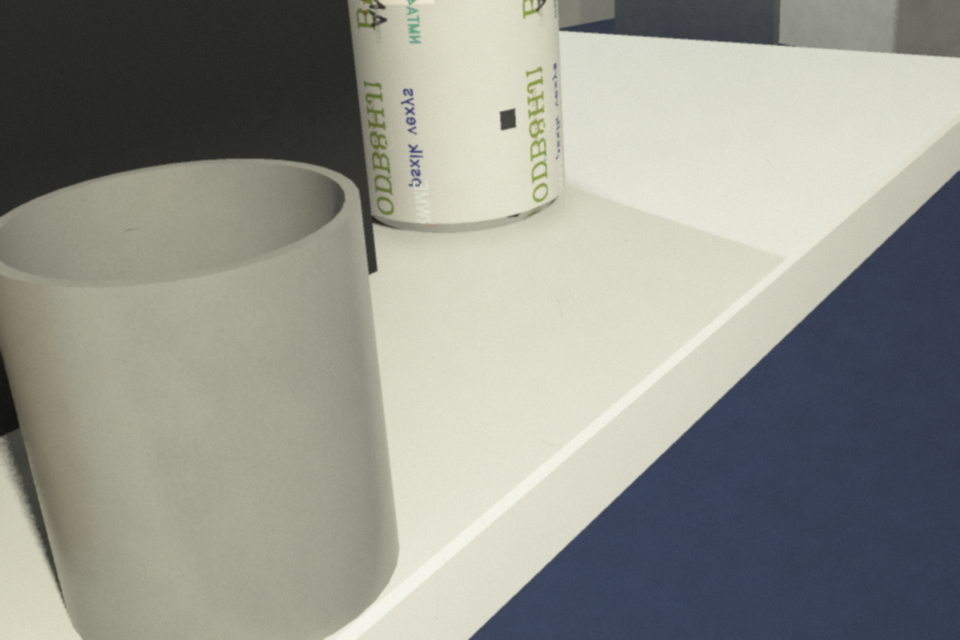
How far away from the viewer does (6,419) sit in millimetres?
350

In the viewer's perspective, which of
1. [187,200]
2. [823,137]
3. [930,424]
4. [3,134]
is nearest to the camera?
[187,200]

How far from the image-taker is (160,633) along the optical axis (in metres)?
0.247

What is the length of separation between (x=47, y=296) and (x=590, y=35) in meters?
0.630

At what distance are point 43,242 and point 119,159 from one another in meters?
0.097

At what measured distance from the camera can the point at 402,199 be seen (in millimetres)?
472

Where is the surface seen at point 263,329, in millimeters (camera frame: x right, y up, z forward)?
(-40, -2, 226)

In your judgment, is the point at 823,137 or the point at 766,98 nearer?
the point at 823,137

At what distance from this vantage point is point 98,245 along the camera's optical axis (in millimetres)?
278

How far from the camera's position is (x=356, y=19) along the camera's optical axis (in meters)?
0.453

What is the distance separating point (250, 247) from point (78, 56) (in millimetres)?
95

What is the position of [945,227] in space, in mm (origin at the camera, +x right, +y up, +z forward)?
(897, 178, 2361)

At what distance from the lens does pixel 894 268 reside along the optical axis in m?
2.195

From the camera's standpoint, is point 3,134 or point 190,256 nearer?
point 190,256

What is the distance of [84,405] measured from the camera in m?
0.227

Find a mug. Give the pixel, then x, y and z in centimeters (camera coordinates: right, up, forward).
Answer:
(202, 399), at (-5.1, -1.5, 22.6)

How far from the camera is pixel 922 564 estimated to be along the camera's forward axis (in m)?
1.406

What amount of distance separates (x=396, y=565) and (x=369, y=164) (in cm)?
23.1
